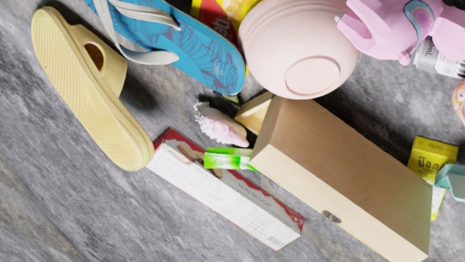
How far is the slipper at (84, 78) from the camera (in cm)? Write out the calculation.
Opposite edges: (37, 9), (151, 160)
True size parallel to the image plane ≈ 26.9 cm
Size in the image = √((151 − 37)² + (160 − 9)²) = 189 px
Focal length ≈ 790 px
Distance = focal length × true size / size in the image = 790 × 26.9 / 189 = 112.4 cm
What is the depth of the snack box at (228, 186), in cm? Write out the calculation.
Opposite edges: (154, 141), (300, 236)
True size parallel to the image plane ≈ 27.7 cm
Size in the image = √((300 − 154)² + (236 − 141)²) = 174 px
Distance = focal length × true size / size in the image = 790 × 27.7 / 174 = 125.8 cm
